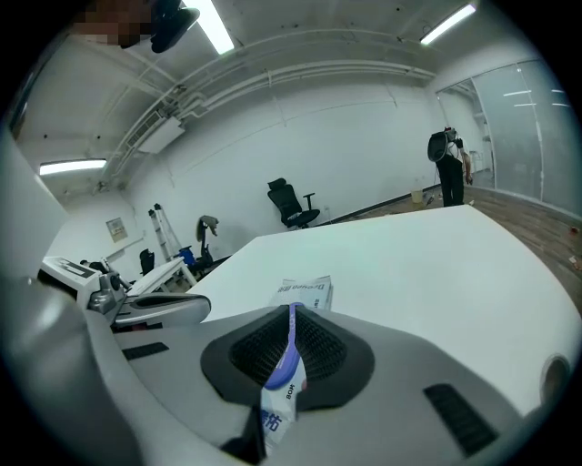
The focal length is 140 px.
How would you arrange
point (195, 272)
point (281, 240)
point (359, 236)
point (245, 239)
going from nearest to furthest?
point (359, 236), point (281, 240), point (195, 272), point (245, 239)

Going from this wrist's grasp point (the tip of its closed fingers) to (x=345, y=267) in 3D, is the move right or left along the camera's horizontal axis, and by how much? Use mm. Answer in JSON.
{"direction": "right", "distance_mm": 129}

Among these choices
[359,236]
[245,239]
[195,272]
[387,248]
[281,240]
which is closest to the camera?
[387,248]

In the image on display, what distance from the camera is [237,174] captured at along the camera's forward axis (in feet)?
7.322

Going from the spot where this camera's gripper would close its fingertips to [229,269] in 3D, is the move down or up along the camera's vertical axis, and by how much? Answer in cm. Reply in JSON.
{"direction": "down", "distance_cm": 6.7}

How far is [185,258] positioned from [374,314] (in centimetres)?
238.0

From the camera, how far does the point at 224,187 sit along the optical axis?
2.298 metres

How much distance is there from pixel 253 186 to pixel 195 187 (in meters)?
1.168

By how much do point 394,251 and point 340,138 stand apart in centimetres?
259.6

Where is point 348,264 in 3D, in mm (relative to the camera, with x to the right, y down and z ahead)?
(132, 63, 296)

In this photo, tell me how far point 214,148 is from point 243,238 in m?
1.779

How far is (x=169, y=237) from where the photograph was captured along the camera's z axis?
96.30 inches

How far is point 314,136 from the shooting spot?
2046 millimetres

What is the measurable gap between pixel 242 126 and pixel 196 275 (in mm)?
2702

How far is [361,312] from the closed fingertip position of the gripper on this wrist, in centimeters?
15.0

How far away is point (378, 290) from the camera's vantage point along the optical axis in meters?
0.203

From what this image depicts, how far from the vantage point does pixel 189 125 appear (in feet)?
6.032

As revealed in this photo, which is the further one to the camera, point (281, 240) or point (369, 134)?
point (369, 134)

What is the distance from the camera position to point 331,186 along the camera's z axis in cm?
235.4

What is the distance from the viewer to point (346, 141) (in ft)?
6.785

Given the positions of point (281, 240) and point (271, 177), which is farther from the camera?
point (271, 177)

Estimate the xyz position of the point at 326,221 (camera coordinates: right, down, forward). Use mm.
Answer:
(698, -296, 2597)

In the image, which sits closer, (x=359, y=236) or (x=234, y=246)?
(x=359, y=236)

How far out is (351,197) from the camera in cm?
243.8

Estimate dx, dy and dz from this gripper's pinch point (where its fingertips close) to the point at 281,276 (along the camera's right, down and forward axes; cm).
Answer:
(-1.7, 4.9, 24.0)

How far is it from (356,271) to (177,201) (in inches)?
130.81

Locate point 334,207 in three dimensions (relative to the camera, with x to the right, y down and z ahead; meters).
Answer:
(0.819, -0.564, 2.495)
